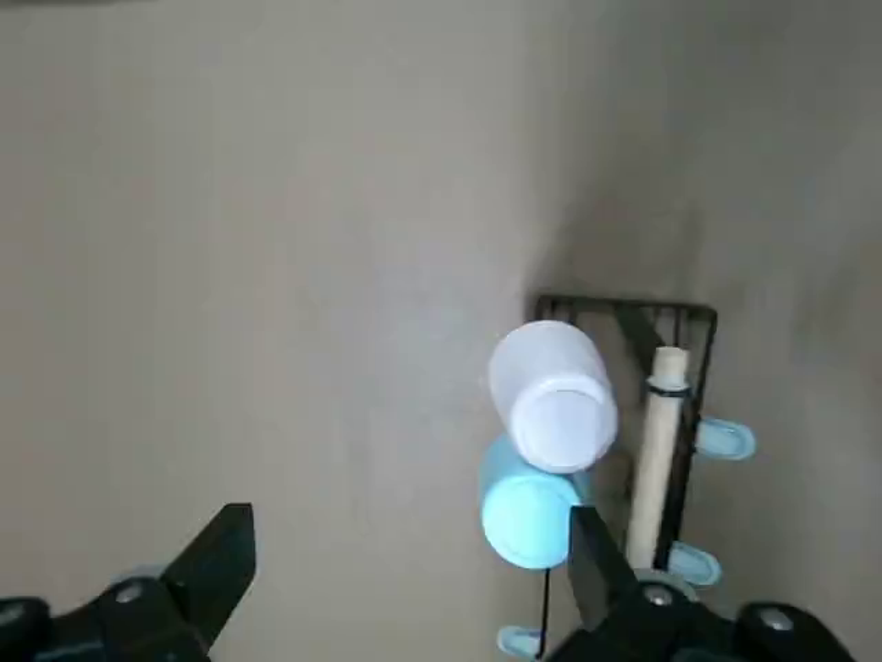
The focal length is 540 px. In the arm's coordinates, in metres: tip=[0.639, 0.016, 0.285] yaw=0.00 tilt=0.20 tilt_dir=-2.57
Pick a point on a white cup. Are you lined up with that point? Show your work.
White cup: at (549, 382)
Going straight down, the gripper lands at: (498, 319)
Gap right in the image ≈ 0.039 m
Gap up in the image ≈ 0.003 m
Image right, in the arm's axes = (cos(yaw), sin(yaw)) = (cos(0.00), sin(0.00)) = (1.000, 0.000)
Image up, in the arm's axes = (-sin(yaw), cos(yaw)) = (0.000, 1.000)
Move = gap right * image right + gap up * image up = 0.039 * (1.000, 0.000) + 0.003 * (0.000, 1.000) = (0.039, 0.003) m
Target = tip + move = (0.639, 0.016) + (0.039, 0.003) = (0.678, 0.019) m
Length of the move = sqrt(0.039^2 + 0.003^2) = 0.039 m
Lined up (within 0.02 m)? 0.039 >= 0.02, so no
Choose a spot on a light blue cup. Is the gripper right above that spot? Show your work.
Light blue cup: at (528, 502)
Going straight down, the gripper lands at: (498, 319)
Gap right in the image ≈ 0.031 m
Gap up in the image ≈ -0.070 m
Image right, in the arm's axes = (cos(yaw), sin(yaw)) = (cos(0.00), sin(0.00)) = (1.000, 0.000)
Image up, in the arm's axes = (-sin(yaw), cos(yaw)) = (0.000, 1.000)
Move = gap right * image right + gap up * image up = 0.031 * (1.000, 0.000) + (-0.070) * (0.000, 1.000) = (0.031, -0.070) m
Target = tip + move = (0.639, 0.016) + (0.031, -0.070) = (0.670, -0.054) m
Length of the move = sqrt(0.031^2 + (-0.070)^2) = 0.077 m
Lined up (within 0.02 m)? 0.077 >= 0.02, so no
